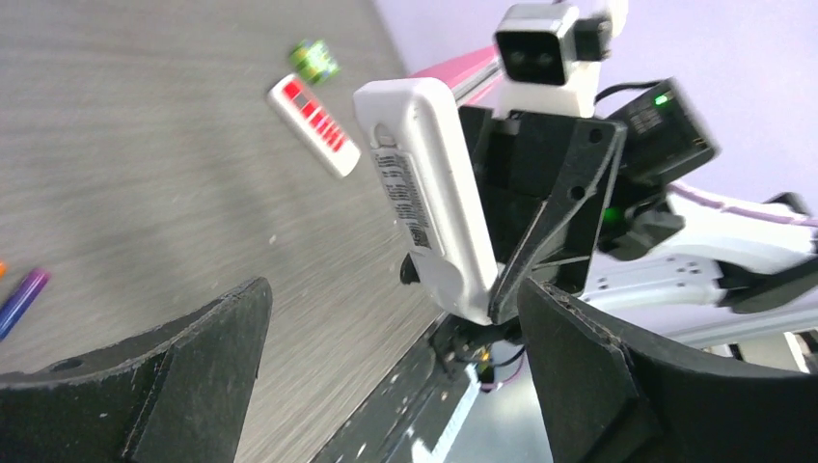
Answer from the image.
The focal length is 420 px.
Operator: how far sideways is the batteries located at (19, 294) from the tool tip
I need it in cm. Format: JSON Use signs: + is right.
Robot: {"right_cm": -22.2}
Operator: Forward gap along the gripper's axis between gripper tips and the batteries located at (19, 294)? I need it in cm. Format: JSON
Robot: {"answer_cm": 4.5}
